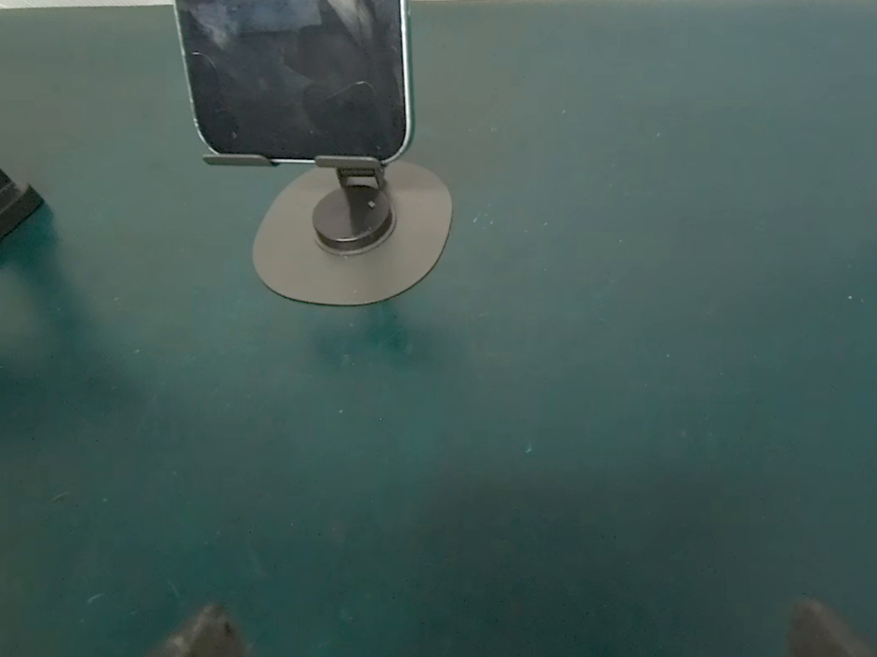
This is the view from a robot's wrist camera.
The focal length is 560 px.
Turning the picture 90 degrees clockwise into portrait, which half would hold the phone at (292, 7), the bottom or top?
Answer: top
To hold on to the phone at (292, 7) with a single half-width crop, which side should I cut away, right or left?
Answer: right
